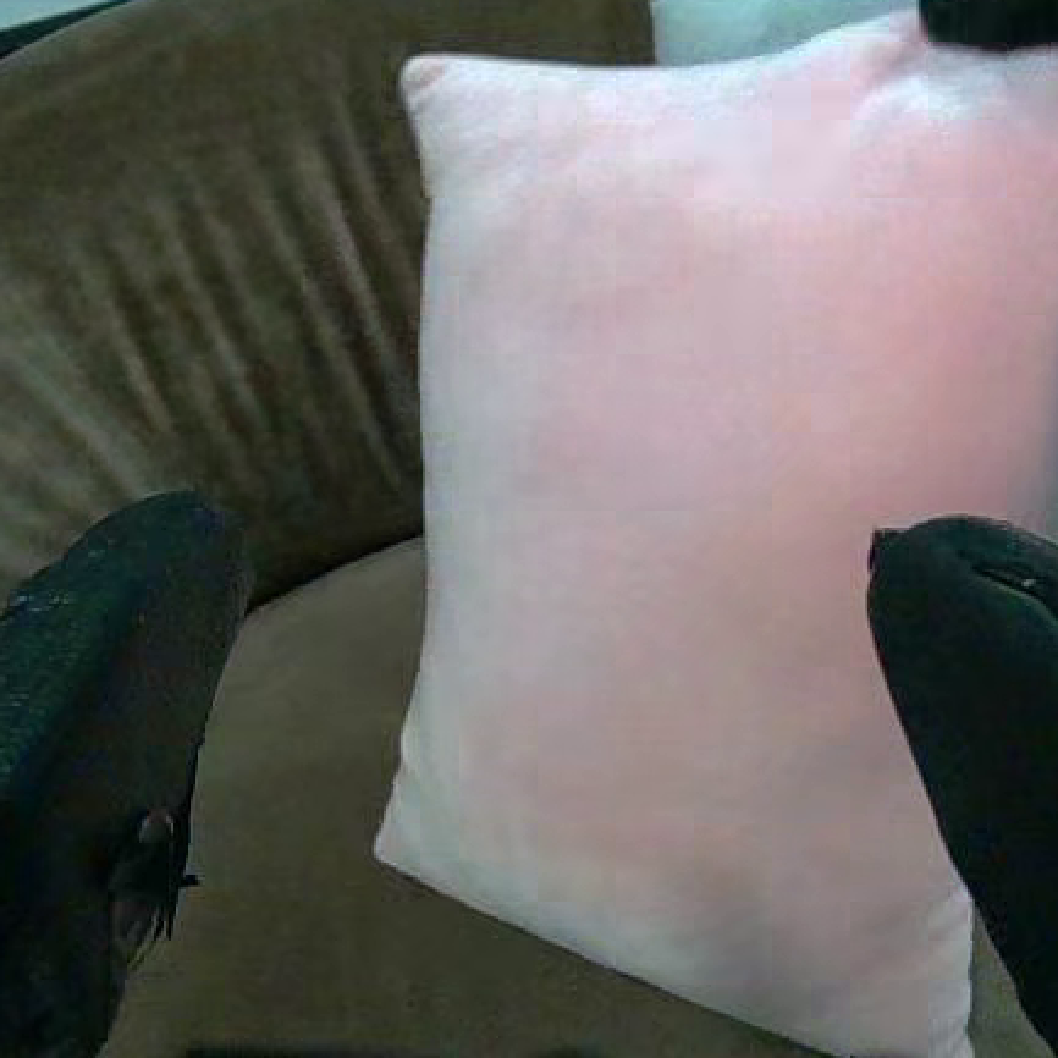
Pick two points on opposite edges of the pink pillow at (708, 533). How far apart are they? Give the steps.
Actual size ≈ 37.1 cm
Endpoints: (627, 973), (800, 45)
Size in the image = √((800 - 627)² + (973 - 45)²) = 944 px
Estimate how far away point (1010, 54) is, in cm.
30.4
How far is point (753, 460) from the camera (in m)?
0.307
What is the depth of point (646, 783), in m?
0.381
